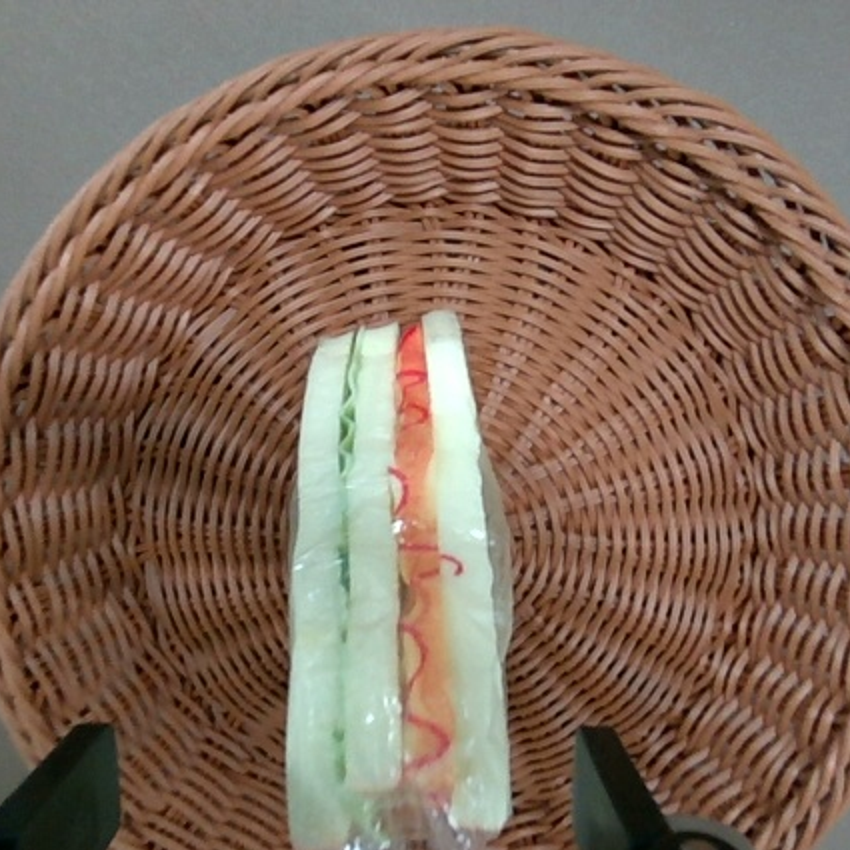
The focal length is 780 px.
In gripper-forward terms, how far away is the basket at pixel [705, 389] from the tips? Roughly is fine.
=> 4in.
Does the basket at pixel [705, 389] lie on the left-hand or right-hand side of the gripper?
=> Right.
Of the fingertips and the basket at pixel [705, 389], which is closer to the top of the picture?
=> The basket at pixel [705, 389].
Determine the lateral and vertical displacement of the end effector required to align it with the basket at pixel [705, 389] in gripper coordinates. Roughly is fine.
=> Right: 4in, then up: 3in.
